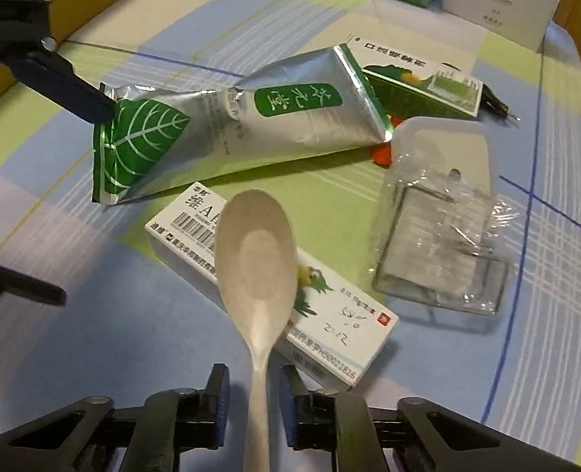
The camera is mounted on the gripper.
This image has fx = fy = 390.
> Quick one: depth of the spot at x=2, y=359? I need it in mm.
Somewhere near 167 millimetres.
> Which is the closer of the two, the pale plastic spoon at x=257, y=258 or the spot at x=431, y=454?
The spot at x=431, y=454 is nearer.
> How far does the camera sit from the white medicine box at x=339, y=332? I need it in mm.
I'd estimate 162 millimetres.
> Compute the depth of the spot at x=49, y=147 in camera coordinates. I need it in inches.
Depth: 10.1 inches.
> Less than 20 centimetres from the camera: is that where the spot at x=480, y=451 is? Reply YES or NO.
YES.
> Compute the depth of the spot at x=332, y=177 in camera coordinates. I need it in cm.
About 24.7 centimetres.
